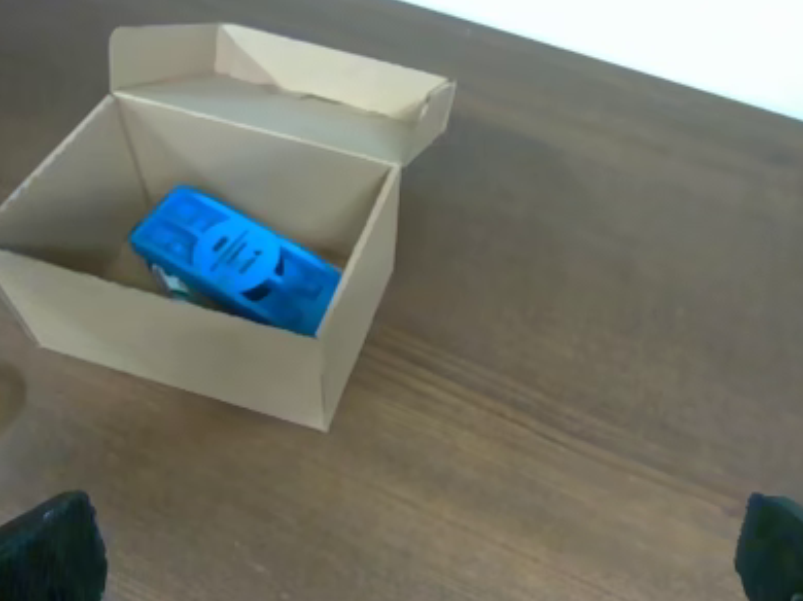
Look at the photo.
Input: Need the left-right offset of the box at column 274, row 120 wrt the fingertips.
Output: Around 0.101 m left.
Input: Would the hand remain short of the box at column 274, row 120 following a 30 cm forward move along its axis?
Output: yes
